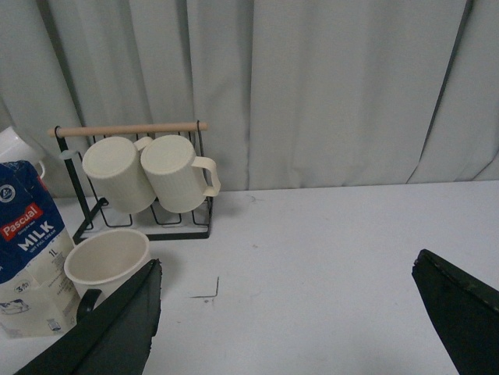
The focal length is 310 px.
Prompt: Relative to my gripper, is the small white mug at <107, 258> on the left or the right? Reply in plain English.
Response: Left for the small white mug at <107, 258>.

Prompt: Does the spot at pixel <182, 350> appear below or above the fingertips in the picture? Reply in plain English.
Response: In the picture, the spot at pixel <182, 350> is below the fingertips.

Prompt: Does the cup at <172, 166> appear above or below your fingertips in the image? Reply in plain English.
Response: In the image, the cup at <172, 166> is above the fingertips.

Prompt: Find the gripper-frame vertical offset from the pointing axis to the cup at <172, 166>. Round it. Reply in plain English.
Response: The up/down offset of the cup at <172, 166> from the tool axis, in the gripper's frame, is 0.11 metres down.

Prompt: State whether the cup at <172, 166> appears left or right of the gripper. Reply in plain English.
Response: For the cup at <172, 166>, it's left.

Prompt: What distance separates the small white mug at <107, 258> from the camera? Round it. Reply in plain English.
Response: Depth: 0.41 metres.

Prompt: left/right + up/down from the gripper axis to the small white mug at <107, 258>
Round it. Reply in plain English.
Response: Move the gripper 0.20 metres left and 0.21 metres down.

